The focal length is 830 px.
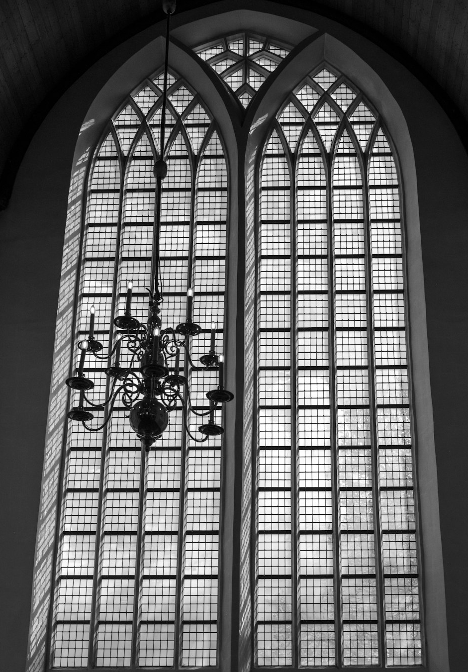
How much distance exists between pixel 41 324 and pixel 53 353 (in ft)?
1.35

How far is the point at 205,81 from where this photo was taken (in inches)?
450

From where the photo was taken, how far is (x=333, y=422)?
9596 mm

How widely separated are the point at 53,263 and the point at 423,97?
5248mm

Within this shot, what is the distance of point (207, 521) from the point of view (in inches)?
364

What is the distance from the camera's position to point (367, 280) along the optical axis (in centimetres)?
1032

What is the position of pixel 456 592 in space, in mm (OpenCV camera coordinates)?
(2223, 2560, 8297)

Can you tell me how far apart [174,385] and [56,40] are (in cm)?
657

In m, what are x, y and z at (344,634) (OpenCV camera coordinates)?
(1.16, 3.14, 8.75)

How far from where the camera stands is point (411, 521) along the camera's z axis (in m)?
9.18

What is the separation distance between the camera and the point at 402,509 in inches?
363

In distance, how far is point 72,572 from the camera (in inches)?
357

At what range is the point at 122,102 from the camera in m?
11.7

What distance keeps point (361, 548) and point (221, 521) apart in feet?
5.12

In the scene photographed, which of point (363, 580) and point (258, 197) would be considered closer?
point (363, 580)

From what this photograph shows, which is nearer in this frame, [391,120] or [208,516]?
[208,516]

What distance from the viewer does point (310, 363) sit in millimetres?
9954

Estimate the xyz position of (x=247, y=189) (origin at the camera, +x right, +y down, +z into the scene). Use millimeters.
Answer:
(172, -1877, 10694)

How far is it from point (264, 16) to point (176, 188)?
113 inches

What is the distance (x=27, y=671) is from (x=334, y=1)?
30.4 ft
